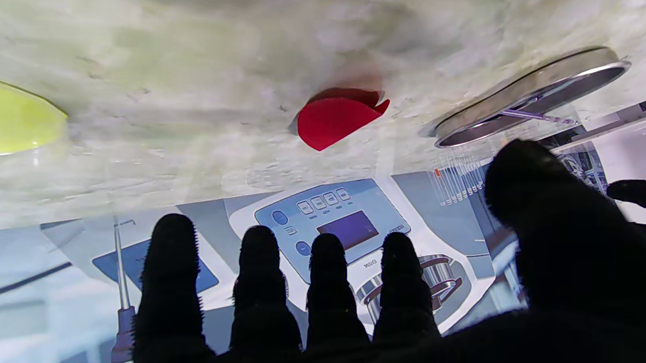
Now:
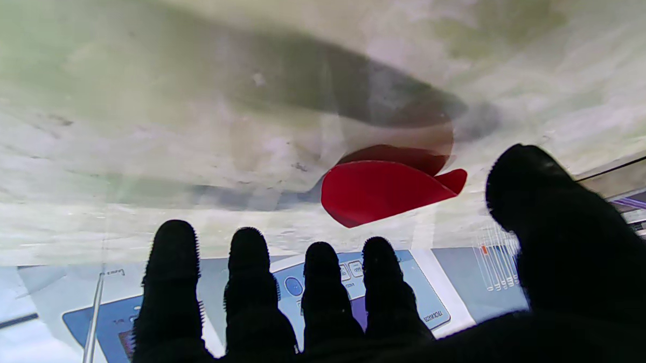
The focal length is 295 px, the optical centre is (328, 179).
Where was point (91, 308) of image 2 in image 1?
[115, 253]
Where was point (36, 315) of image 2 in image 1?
[70, 263]
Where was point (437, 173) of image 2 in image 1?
[375, 105]
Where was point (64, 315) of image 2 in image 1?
[94, 260]
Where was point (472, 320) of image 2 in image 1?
[429, 231]
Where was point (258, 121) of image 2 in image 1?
[258, 80]
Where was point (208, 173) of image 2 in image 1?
[222, 118]
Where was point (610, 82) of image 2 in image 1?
[461, 37]
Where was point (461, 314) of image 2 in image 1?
[419, 225]
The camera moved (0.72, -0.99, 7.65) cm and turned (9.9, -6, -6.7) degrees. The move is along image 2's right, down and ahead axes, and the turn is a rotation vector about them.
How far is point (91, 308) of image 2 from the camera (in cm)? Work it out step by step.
In image 1: (115, 253)
Lens distortion: small
Without the rotation = (115, 253) rotated by (-9.9, 6, 6.7) degrees = (140, 279)
Parallax in x = 140 - 91 = 49 px
Pixels from centre = 140 - 328 = -188 px
Depth = (focal length · move right - pixels from centre · move ahead) / parallax = (295 · 0.72 - (-188) · 7.65) / 49 = (212.4 - (-1438.2)) / 49 = 1650.6 / 49 = 33.7 cm
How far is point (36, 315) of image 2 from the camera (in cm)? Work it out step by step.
In image 1: (70, 263)
Lens distortion: too large to triangulate
Estimated depth ≈ 31.1 cm
